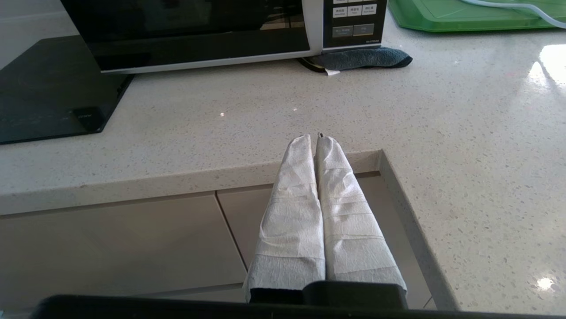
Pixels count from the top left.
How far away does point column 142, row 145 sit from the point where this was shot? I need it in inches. It's roughly 15.5 in from the lens.
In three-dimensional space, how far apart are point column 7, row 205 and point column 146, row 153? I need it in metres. Somewhere around 0.181 m.
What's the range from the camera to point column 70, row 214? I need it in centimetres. Estimated at 38.3 cm.
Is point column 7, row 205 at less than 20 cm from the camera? nope
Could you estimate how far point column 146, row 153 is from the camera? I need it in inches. Its depth is about 14.9 in.
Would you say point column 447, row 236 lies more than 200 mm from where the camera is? yep
